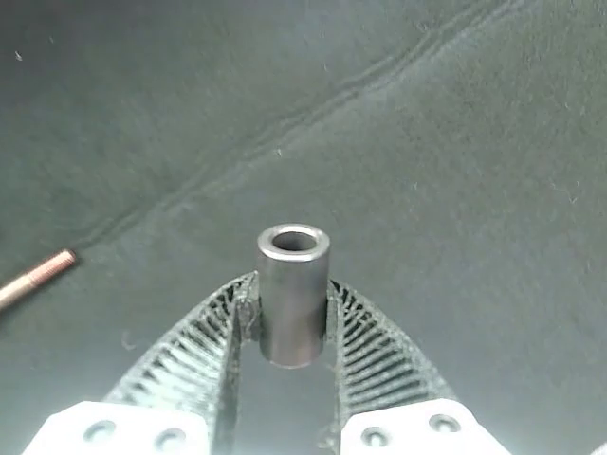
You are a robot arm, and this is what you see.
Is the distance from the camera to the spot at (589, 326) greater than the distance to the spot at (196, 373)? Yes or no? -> yes
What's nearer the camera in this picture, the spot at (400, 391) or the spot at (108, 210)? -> the spot at (400, 391)
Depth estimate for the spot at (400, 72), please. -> 304 mm
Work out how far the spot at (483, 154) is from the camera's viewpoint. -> 303 mm
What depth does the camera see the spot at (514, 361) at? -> 296 mm
